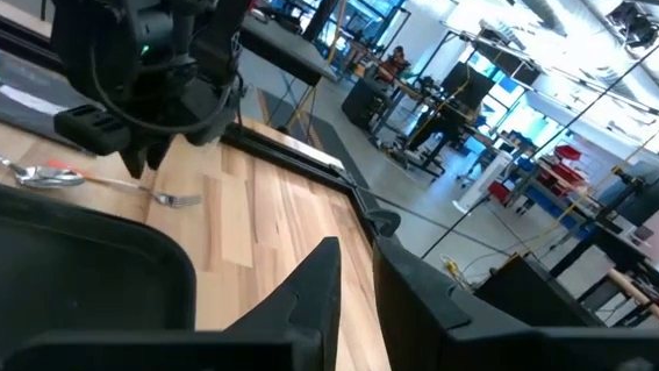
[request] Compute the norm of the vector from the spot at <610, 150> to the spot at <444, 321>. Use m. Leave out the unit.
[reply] 6.049
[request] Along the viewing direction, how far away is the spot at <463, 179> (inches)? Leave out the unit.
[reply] 212.0
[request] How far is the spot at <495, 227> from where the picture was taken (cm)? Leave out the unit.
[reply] 484.4
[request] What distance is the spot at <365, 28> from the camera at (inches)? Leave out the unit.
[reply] 208.3
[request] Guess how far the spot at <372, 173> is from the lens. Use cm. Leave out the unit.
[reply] 399.1
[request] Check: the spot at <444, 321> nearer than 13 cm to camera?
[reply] Yes
